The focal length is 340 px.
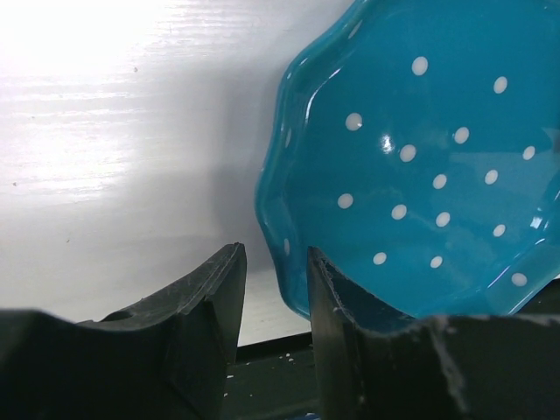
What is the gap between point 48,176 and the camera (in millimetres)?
132

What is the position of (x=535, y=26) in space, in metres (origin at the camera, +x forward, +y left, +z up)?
(0.150, -0.115, 0.085)

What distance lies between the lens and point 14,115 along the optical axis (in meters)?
0.12

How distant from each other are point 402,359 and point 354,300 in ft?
0.15

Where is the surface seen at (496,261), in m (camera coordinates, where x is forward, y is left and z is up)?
(0.199, -0.129, -0.027)

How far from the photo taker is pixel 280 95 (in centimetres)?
14.0

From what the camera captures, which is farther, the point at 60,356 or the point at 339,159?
the point at 339,159

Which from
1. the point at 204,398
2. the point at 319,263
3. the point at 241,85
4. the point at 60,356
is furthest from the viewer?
the point at 241,85

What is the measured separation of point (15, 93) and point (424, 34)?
0.16 meters

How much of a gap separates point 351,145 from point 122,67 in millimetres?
96

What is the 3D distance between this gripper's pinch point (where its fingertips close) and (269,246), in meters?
0.005

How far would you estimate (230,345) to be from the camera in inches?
5.15

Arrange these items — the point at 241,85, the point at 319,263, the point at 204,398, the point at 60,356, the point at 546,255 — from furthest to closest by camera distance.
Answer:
the point at 546,255
the point at 241,85
the point at 319,263
the point at 204,398
the point at 60,356

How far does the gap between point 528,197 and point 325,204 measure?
12.1cm

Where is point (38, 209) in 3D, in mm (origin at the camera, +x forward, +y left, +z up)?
(136, 96, 3)

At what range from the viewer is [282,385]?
0.21 m

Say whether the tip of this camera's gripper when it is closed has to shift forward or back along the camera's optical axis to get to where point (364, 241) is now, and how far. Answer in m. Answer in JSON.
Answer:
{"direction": "forward", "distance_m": 0.022}

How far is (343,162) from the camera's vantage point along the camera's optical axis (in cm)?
15.2

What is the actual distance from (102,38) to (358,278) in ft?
0.50

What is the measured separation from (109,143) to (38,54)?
0.117ft

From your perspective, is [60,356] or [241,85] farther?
[241,85]

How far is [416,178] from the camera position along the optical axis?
163 mm

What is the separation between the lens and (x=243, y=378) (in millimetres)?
205

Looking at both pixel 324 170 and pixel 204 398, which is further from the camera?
pixel 324 170

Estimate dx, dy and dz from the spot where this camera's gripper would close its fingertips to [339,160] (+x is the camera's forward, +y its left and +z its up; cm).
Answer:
(0.1, -3.1, 4.1)

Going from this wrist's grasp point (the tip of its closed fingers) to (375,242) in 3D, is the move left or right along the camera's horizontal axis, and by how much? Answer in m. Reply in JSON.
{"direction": "right", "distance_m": 0.053}

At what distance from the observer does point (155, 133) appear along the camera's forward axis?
138mm
